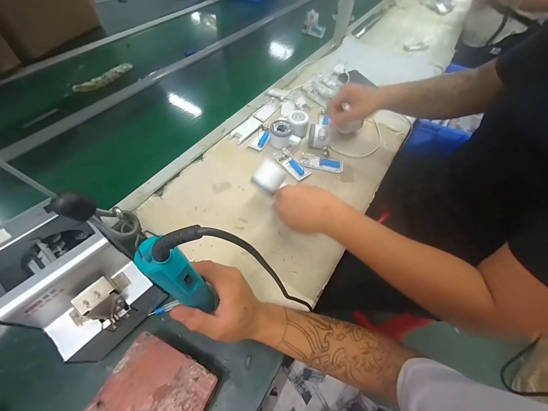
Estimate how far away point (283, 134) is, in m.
0.582
